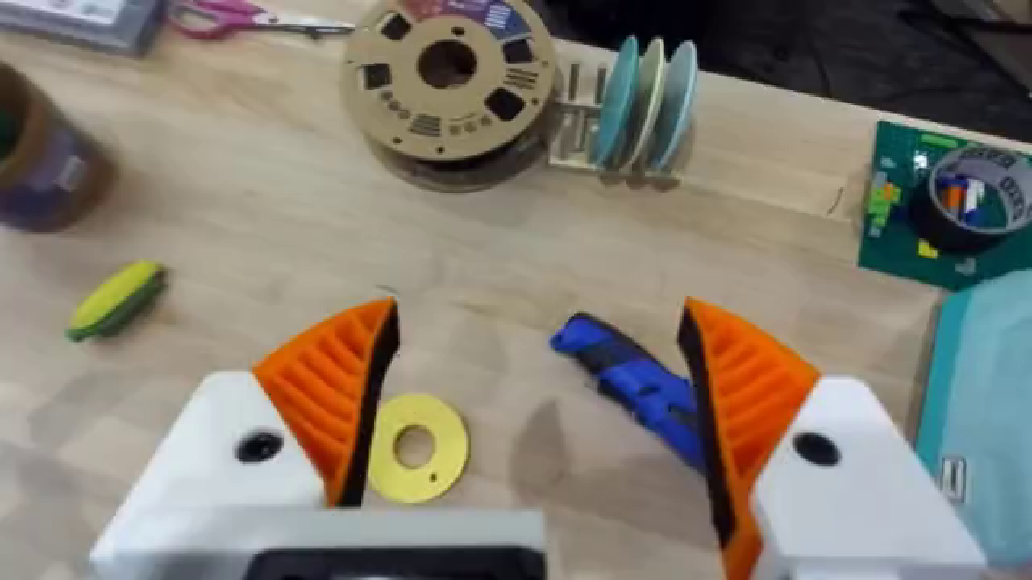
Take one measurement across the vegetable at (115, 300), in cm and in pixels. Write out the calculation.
Physical span ~ 4.0 cm
Edge pixels: (101, 283), (131, 319)
Span in the image = sqrt((131 - 101)**2 + (319 - 283)**2) = 47 px
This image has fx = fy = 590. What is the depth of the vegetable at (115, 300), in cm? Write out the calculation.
Distance from the camera = focal length * physical span / span in the image = 590 * 4.0 / 47 = 50.2 cm
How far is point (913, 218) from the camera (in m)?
0.54
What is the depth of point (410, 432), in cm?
50.8
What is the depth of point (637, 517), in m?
0.48
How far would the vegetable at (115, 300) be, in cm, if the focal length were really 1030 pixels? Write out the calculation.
Distance from the camera = focal length * physical span / span in the image = 1030 * 4.0 / 47 = 87.7 cm
